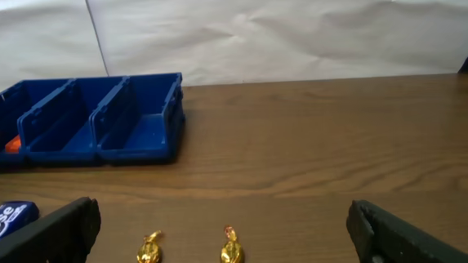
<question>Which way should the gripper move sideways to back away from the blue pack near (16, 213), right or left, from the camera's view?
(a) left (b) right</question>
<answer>(b) right</answer>
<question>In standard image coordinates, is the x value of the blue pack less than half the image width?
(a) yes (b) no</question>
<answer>(a) yes</answer>
